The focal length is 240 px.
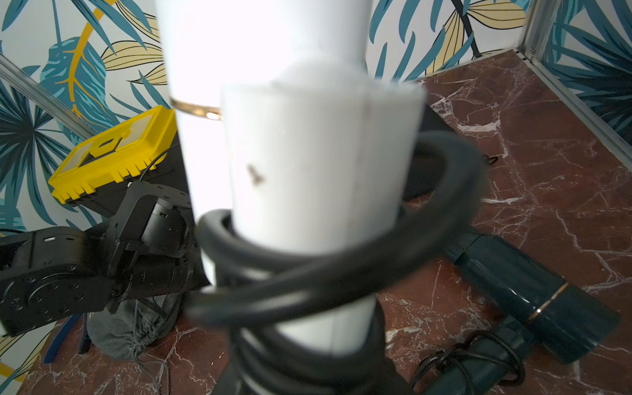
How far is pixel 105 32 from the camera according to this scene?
53.8 centimetres

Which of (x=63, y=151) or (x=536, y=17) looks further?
(x=63, y=151)

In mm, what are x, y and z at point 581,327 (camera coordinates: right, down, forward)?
(237, 109, 228)

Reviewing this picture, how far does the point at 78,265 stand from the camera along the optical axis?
20.5 centimetres

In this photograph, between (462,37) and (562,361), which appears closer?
(562,361)

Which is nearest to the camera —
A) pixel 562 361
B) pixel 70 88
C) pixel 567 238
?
pixel 562 361

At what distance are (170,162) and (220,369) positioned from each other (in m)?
0.418

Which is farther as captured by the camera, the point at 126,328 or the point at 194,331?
the point at 194,331

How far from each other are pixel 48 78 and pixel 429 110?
3.201ft

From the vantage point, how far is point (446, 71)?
0.575 meters

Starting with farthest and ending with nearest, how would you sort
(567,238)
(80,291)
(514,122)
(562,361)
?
(514,122) → (567,238) → (562,361) → (80,291)

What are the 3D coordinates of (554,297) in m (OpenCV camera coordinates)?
(0.228, 0.090, 0.243)

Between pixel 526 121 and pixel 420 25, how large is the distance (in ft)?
0.946

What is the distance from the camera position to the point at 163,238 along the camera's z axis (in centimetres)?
25.4

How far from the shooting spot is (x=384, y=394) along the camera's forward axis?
64 mm

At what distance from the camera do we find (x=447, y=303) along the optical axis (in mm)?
325

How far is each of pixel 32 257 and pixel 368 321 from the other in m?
0.296

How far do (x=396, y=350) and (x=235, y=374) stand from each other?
0.308m

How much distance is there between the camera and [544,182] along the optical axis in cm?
37.1

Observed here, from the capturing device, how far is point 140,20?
52.3 centimetres

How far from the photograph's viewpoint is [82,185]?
549 millimetres

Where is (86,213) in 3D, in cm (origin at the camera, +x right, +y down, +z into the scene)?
(-71.4, 4.6, 70.2)
